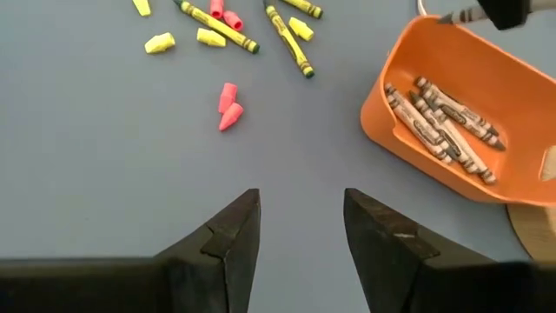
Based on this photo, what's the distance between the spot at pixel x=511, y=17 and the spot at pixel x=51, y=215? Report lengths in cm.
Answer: around 30.8cm
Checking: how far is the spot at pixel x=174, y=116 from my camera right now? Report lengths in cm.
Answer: around 23.1cm
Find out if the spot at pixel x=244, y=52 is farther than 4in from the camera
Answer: yes
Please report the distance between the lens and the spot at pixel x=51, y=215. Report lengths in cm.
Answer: around 19.9cm
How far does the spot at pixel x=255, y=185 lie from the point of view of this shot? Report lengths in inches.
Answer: around 8.8in
